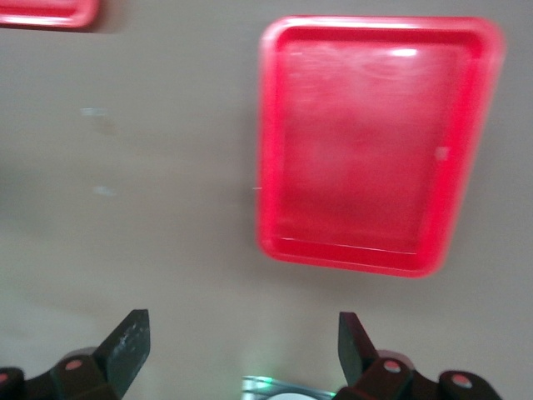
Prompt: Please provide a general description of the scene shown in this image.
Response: The image shows a plain grey surface on which a red, rectangular tray with rounded corners rests, with part of another red item visible in the upper left corner. Two dark gripper fingers extend into view from the lower edge. Between them, a partly visible object with a greenish, shiny edge appears at the bottom of the frame.

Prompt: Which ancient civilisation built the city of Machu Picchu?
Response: The Inca civilisation

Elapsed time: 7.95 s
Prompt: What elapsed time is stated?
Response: 7.95 seconds

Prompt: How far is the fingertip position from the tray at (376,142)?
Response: around 34.5 cm

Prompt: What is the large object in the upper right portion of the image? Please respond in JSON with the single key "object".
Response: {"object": "red tray"}

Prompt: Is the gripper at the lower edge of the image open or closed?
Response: The gripper is open.

